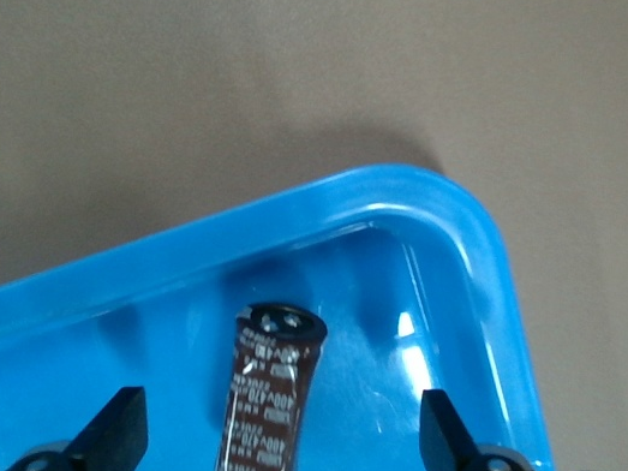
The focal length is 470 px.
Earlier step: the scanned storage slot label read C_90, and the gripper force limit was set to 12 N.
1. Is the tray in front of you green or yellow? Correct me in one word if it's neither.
Blue
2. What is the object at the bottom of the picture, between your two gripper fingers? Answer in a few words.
A dark cylindrical capacitor
3. Depth of the surface at (392, 99) from the viewer?
It's roughly 15.1 centimetres from the lens.
4. Depth to the dark capacitor at (265, 409), please.
14.3 centimetres, roughly.
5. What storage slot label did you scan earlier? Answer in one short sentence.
The storage slot label I scanned was C_90.
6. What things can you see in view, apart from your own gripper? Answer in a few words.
A capacitor, a blue tray, and a grey-brown surface
